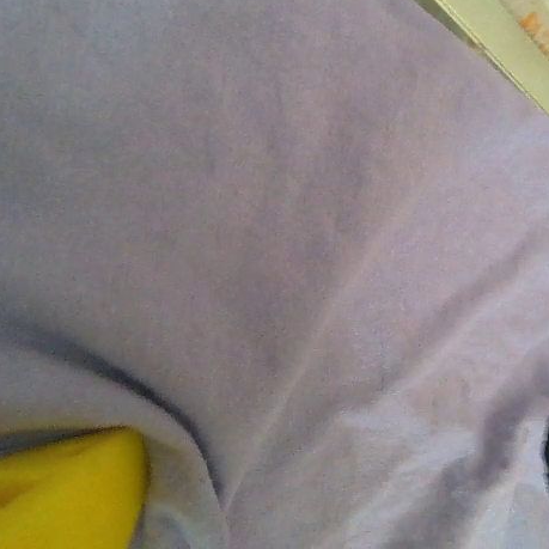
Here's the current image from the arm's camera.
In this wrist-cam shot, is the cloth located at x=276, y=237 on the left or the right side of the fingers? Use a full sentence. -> To line up with the cloth located at x=276, y=237, the gripper must shift left.
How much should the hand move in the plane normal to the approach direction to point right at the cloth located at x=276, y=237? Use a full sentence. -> The alignment correction needed for the cloth located at x=276, y=237 in the gripper's frame is 15 mm to the left and 30 mm up.
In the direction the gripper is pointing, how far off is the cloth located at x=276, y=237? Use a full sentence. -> The forward distance from the fingertips along the approach axis to the cloth located at x=276, y=237 is 30 mm.
